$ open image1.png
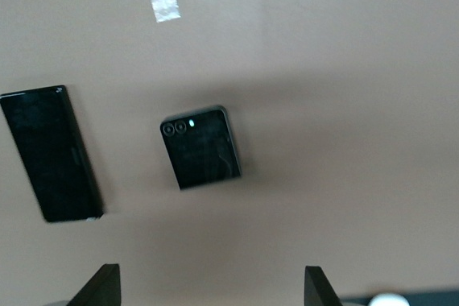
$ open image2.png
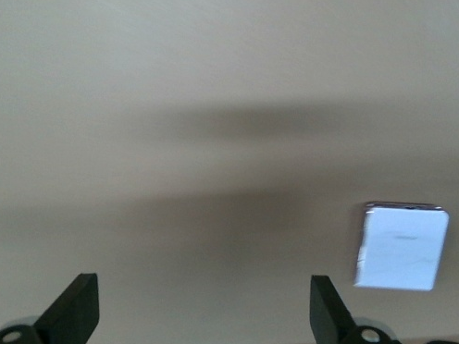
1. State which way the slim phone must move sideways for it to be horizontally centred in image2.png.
Left
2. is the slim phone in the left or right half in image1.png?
Left
